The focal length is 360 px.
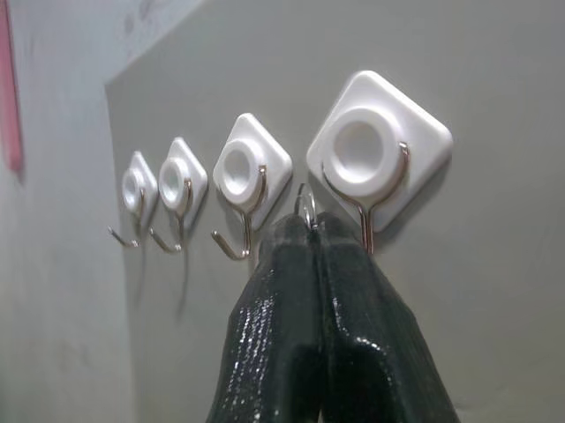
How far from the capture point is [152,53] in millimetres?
236

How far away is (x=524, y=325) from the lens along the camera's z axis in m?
0.092

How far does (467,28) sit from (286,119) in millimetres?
71

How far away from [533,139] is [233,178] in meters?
0.119

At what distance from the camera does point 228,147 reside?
0.168 m

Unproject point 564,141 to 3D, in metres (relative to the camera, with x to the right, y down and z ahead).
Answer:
(0.067, -0.016, 0.084)

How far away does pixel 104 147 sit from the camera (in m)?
0.309

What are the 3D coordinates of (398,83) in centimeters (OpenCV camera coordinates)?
(3.6, -3.8, 11.0)

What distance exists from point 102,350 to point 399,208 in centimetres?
35.7

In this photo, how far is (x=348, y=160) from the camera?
120 mm

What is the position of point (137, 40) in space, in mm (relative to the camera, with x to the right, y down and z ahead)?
(-103, -118, 252)

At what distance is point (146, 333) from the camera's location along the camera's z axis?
10.57 inches

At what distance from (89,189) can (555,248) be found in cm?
36.6

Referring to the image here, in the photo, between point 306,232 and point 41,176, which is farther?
point 41,176

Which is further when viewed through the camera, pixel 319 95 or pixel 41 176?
pixel 41 176

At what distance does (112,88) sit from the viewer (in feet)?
0.942

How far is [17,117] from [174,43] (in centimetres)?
49.0

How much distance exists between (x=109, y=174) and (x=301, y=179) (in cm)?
22.5

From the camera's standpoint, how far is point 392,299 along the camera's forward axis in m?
0.065

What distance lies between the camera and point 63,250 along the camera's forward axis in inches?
17.51

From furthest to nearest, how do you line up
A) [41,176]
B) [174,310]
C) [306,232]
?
[41,176] > [174,310] > [306,232]

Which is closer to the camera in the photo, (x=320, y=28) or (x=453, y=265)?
(x=453, y=265)

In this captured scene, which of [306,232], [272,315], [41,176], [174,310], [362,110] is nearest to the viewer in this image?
[272,315]
